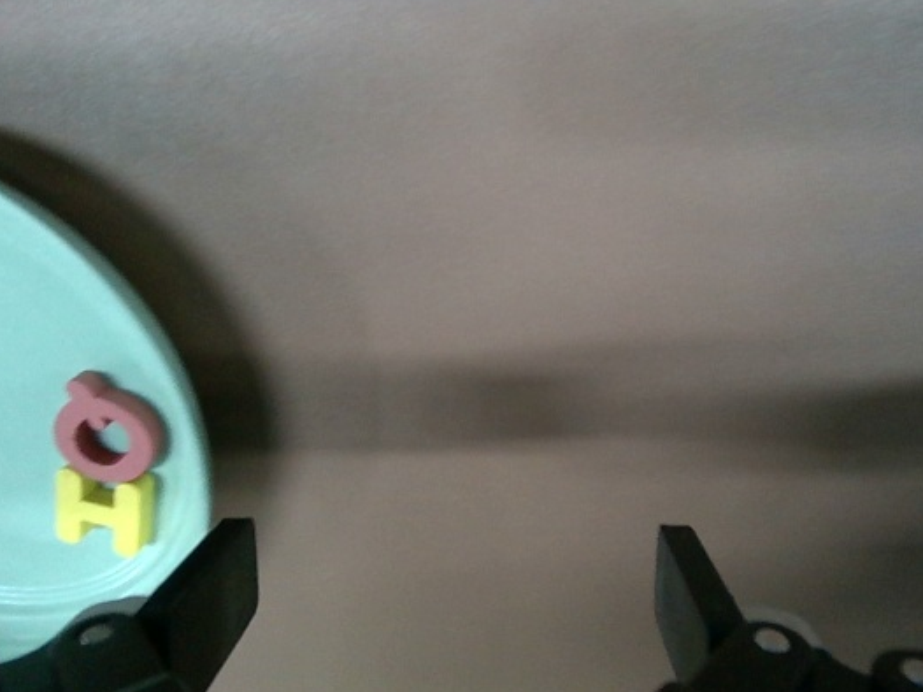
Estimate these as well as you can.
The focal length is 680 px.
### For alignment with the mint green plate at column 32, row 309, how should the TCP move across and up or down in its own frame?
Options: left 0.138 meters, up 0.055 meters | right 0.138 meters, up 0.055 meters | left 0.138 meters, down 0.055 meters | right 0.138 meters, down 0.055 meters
left 0.138 meters, up 0.055 meters

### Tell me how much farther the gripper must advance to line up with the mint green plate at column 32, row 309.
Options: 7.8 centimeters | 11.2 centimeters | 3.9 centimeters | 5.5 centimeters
5.5 centimeters

